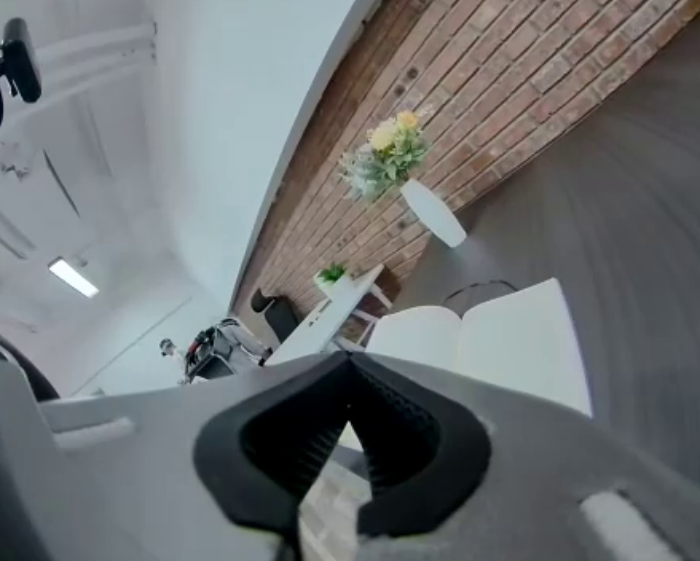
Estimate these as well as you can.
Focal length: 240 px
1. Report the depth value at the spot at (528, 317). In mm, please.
241 mm
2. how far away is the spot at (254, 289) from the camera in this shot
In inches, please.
100.0 in
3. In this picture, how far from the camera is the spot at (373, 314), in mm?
1163 mm
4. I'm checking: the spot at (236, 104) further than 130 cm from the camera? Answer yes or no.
No
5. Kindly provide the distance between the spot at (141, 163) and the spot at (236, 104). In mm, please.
2012 mm
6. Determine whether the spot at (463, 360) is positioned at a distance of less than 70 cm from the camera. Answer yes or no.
Yes
